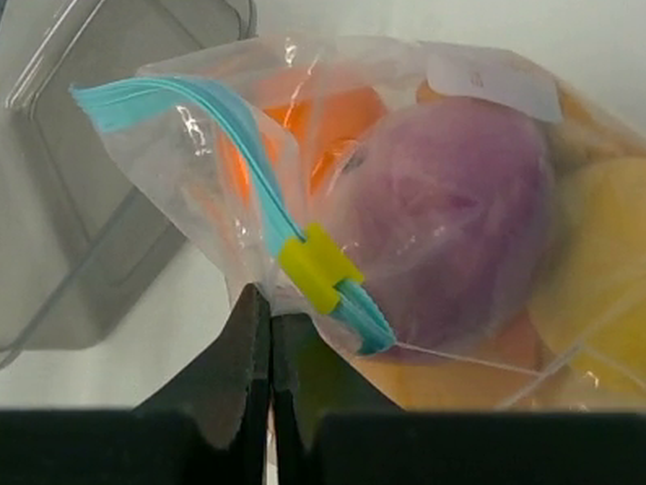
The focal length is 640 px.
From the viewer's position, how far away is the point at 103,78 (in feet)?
1.922

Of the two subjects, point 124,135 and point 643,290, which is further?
point 643,290

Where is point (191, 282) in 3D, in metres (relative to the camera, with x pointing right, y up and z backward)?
(-0.092, -0.027, -0.438)

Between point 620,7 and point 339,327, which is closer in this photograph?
point 339,327

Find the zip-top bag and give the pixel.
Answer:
(451,210)

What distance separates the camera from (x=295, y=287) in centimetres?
12.7

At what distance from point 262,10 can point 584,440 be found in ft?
1.598

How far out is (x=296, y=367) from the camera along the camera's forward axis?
9.5cm

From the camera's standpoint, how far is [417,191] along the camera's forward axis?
0.196 meters

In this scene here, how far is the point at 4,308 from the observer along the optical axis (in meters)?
0.451

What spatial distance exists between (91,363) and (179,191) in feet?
1.207

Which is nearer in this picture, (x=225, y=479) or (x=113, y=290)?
(x=225, y=479)

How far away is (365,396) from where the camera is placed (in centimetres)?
8.5

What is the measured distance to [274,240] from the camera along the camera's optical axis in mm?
129

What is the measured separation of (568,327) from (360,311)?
0.500 ft

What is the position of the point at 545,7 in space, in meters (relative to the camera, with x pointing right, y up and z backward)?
(0.119, 0.126, -0.344)

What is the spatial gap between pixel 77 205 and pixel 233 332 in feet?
1.593

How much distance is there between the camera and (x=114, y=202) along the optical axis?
51.5cm
